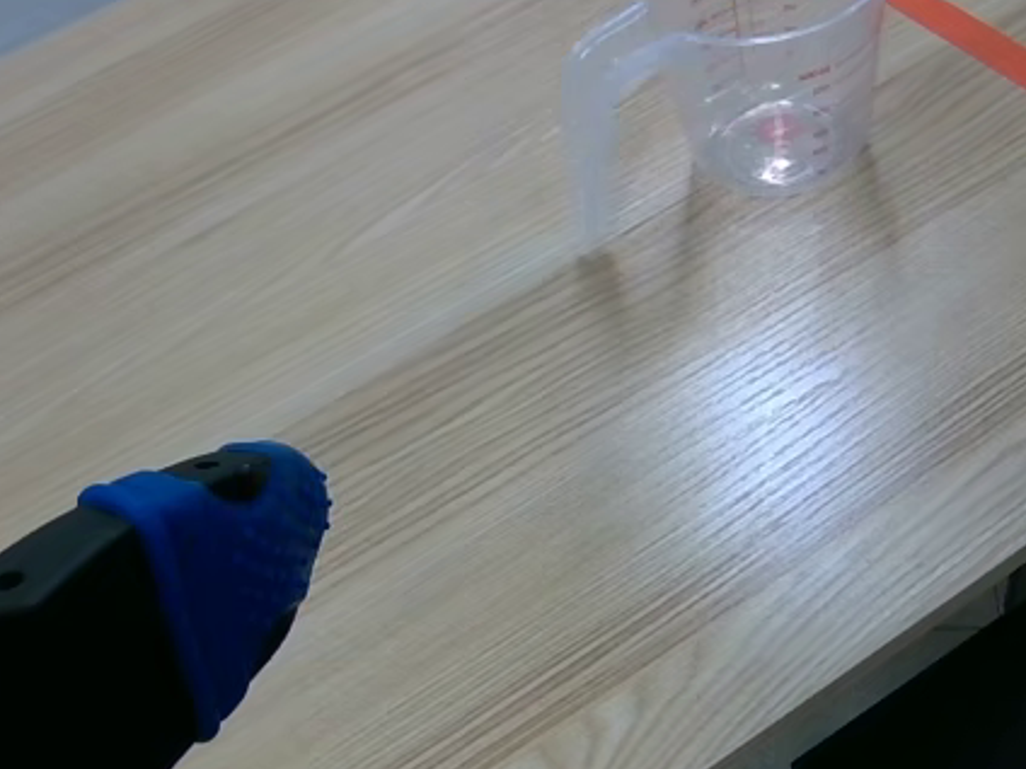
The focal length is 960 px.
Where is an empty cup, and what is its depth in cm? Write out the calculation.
Location: (765, 42)
Edge pixels: (563, 85), (877, 45)
Apparent span = √((877 − 563)² + (85 − 45)²) = 317 px
Real span ≈ 11.4 cm
Depth = focal length × real span / apparent span = 960 × 11.4 / 317 = 34.5 cm
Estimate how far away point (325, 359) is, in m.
0.391
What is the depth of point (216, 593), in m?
0.093
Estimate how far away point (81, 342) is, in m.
0.423
